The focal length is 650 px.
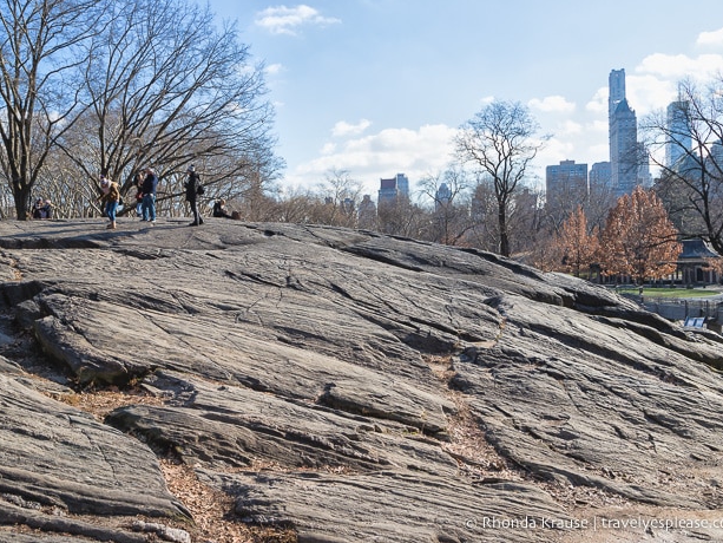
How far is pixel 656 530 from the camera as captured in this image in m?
7.04

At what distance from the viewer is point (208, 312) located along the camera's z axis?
10.3 meters

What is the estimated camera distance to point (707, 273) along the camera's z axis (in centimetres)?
7221

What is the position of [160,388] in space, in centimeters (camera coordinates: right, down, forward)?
(-243, 142, 777)

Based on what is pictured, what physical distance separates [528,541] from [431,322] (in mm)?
5744

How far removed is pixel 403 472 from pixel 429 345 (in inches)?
165

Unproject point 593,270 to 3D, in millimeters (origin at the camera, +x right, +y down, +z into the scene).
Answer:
(25423, -62, 71701)

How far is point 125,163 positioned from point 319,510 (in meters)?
23.4

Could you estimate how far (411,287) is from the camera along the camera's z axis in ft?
44.5

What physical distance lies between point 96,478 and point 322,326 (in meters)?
5.31

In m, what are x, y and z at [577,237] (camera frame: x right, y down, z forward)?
(20.65, -3.22, 62.64)

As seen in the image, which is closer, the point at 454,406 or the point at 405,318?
the point at 454,406

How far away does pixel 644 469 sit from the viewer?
8751 mm

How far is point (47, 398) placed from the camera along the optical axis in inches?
272

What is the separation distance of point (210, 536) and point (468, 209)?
62.4 m

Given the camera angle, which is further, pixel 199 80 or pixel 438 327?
pixel 199 80

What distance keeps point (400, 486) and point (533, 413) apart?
345 centimetres

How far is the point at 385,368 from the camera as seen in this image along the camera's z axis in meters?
10.0

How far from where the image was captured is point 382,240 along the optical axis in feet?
56.9

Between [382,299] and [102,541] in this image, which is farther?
[382,299]

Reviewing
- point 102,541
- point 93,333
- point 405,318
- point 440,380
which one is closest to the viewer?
point 102,541

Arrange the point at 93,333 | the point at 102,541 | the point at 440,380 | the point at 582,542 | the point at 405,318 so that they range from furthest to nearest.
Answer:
1. the point at 405,318
2. the point at 440,380
3. the point at 93,333
4. the point at 582,542
5. the point at 102,541

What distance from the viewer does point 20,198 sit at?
22.5 m
